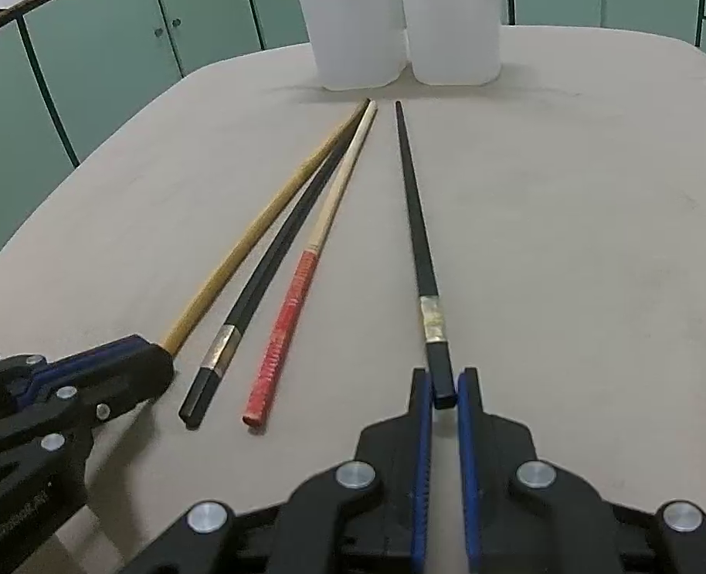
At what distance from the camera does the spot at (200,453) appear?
14.8 centimeters
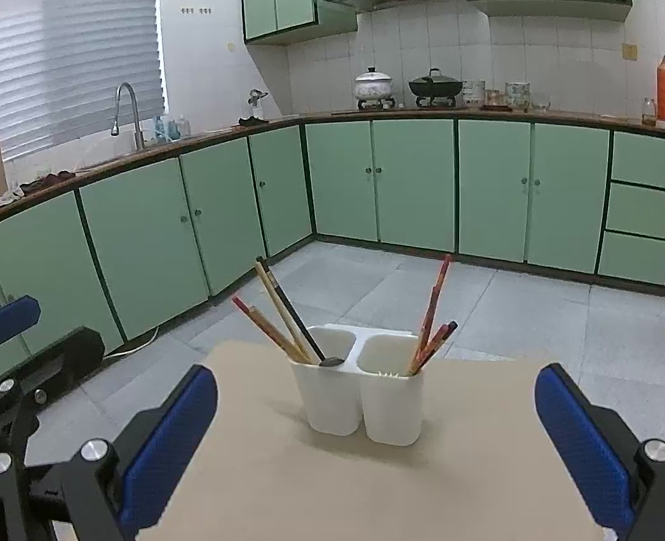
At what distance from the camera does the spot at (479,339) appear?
137.8 centimeters
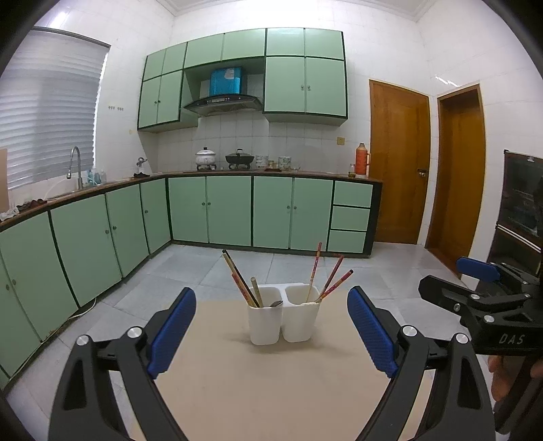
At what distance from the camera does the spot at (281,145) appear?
221.2 centimeters
